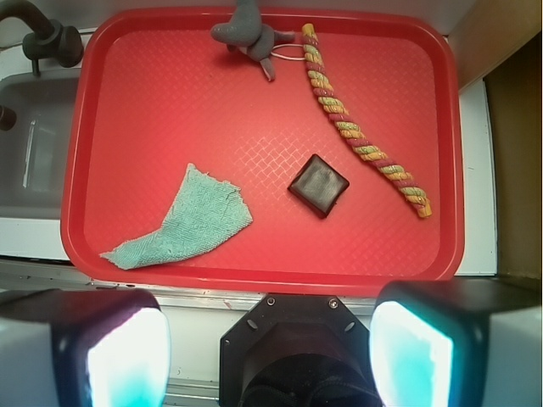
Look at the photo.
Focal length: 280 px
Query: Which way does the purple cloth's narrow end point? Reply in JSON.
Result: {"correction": "The cloth is light teal, not purple.", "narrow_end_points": "lower left"}
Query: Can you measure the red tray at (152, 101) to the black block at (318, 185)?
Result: 21.9cm
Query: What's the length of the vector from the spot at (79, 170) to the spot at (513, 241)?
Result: 49.7cm
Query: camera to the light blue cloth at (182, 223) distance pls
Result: 30.8cm
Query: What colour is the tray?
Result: The tray is red.
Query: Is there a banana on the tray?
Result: No, there is no banana on the tray.
